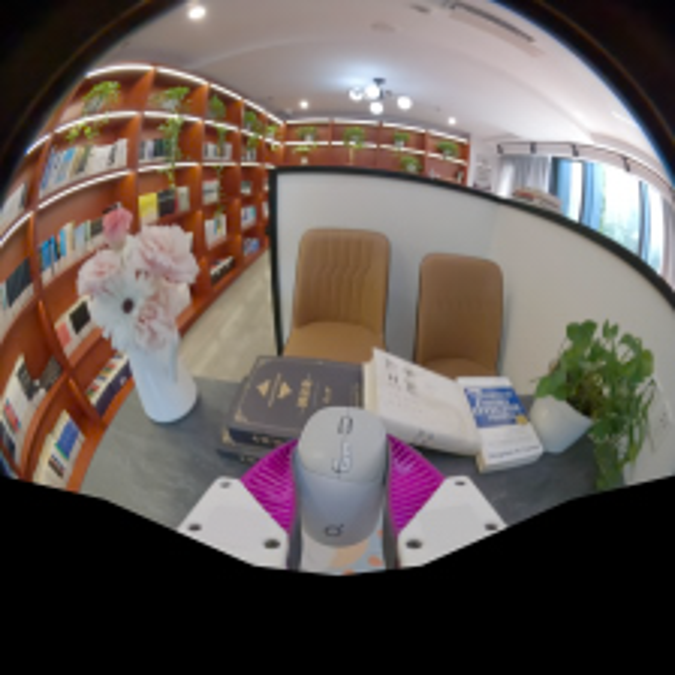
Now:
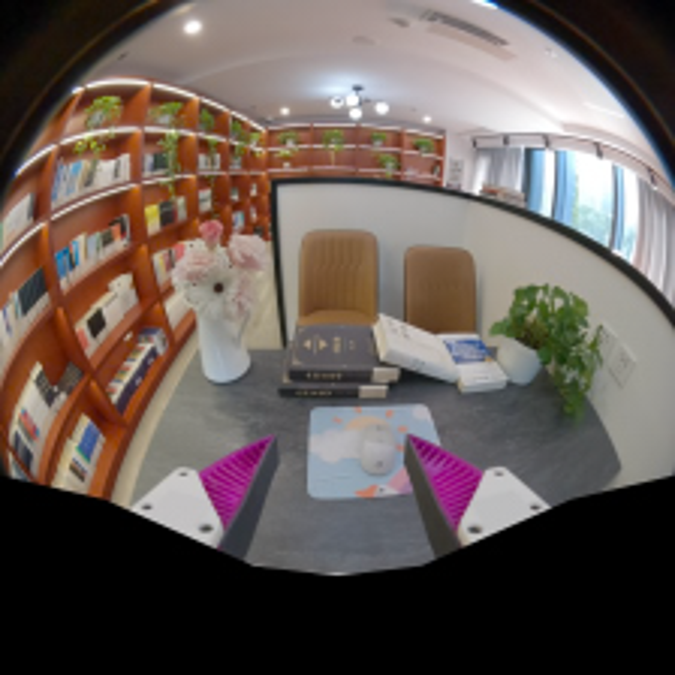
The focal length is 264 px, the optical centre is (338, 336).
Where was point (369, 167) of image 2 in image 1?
[389, 167]
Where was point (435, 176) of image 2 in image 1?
[459, 181]
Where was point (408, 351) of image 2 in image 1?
[410, 418]
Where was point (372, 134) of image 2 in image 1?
[394, 133]
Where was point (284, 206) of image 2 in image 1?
[284, 198]
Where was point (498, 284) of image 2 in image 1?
[529, 305]
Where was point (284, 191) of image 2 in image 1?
[285, 180]
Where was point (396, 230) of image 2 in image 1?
[413, 232]
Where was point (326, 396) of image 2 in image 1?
hidden
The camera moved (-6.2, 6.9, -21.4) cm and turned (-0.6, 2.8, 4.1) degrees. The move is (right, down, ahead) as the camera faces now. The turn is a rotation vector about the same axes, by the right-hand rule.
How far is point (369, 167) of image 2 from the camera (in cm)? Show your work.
In image 1: (389, 167)
Lens distortion: too large to triangulate
Depth ~ 377.0 cm
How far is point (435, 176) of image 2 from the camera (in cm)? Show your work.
In image 1: (459, 181)
Lens distortion: too large to triangulate
Depth ~ 376.7 cm
